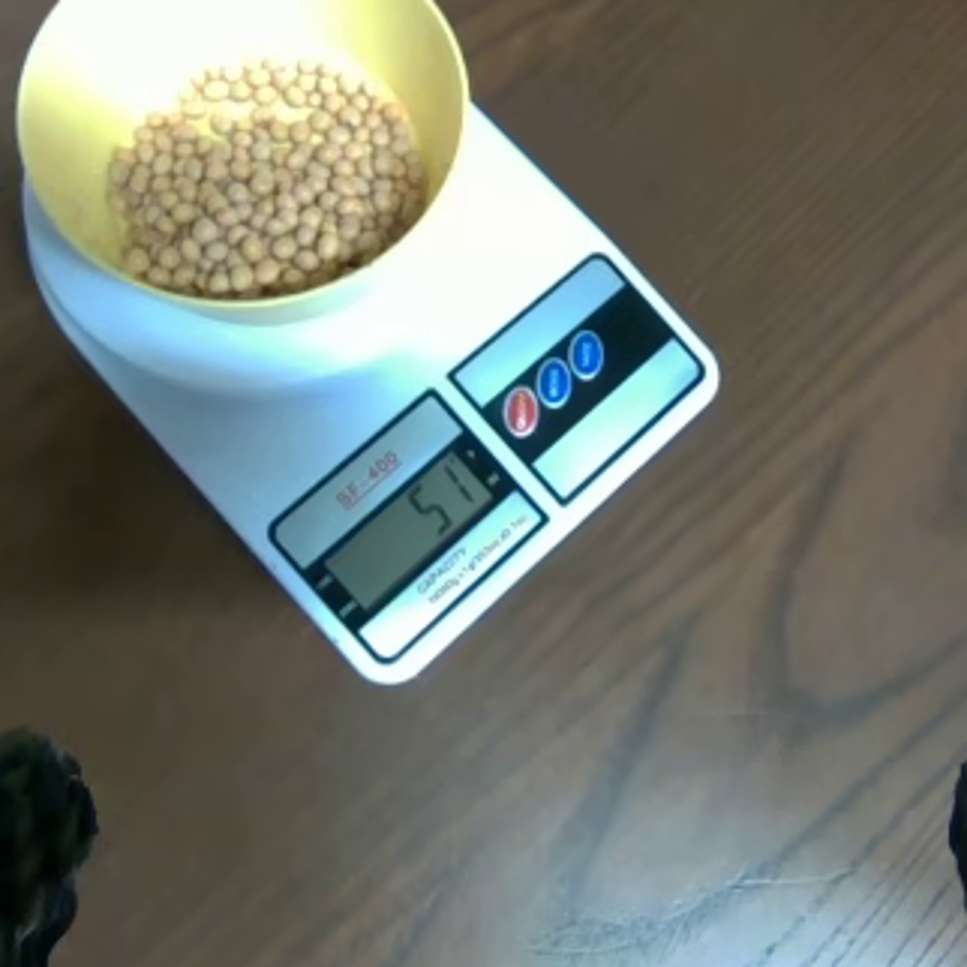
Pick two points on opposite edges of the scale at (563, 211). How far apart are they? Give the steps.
Real span ≈ 15.0 cm
Edge pixels: (182, 467), (523, 160)
Apparent span = sqrt((523 - 182)^2 + (467 - 160)^2) = 459 px
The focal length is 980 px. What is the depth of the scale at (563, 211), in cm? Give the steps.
Depth = focal length * real span / apparent span = 980 * 15.0 / 459 = 32.0 cm
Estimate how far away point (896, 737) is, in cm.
31.1
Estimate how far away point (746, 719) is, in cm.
30.9
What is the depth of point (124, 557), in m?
0.306
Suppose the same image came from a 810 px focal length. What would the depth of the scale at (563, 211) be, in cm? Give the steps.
Depth = focal length * real span / apparent span = 810 * 15.0 / 459 = 26.5 cm
